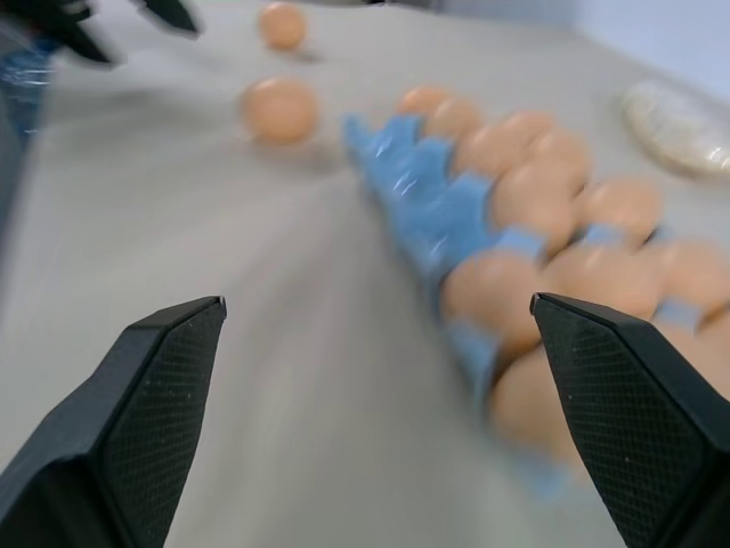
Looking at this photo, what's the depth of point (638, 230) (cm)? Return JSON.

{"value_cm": 22.9}

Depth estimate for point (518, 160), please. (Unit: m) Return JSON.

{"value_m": 0.247}

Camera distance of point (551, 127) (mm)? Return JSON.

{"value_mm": 291}

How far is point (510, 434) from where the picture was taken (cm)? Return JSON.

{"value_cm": 14.6}

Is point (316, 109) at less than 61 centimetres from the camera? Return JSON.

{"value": true}

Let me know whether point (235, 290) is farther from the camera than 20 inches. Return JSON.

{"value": false}

